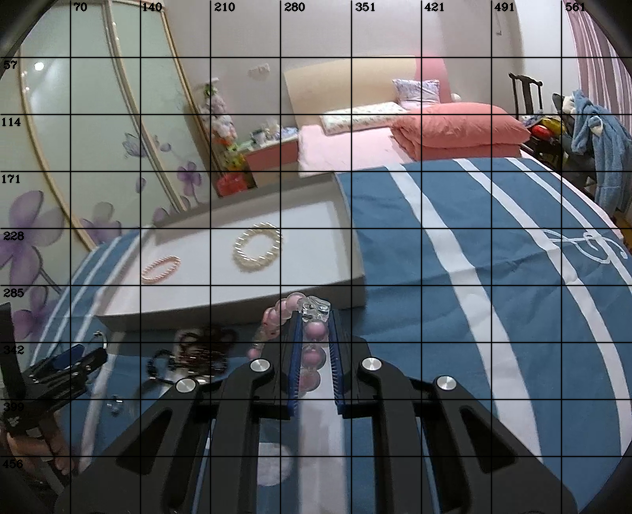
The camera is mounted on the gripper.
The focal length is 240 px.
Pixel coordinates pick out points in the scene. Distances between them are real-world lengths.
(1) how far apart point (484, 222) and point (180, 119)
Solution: 220.3 cm
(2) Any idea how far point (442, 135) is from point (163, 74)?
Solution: 209.6 cm
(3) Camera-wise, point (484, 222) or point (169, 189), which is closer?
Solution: point (484, 222)
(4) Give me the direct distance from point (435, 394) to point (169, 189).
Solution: 182.0 cm
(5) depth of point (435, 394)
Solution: 6.1 cm
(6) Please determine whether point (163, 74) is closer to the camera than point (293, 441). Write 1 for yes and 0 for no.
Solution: 0
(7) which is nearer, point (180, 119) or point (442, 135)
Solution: point (442, 135)
